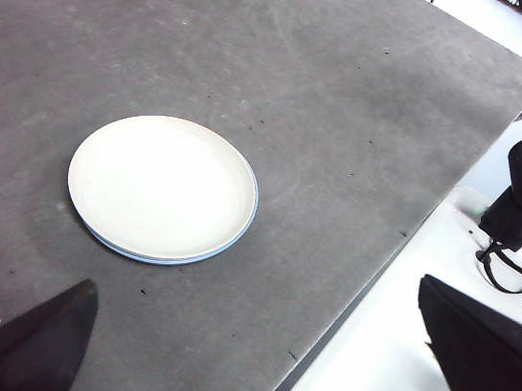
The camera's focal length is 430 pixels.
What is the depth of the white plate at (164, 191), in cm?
48.0
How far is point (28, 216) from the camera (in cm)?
45.8
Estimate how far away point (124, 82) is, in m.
0.619
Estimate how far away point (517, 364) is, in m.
0.081
